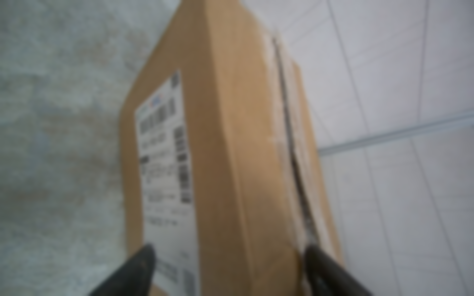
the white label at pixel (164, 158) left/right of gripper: Left
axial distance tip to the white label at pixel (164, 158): 4 cm
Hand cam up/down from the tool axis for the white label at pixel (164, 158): Up
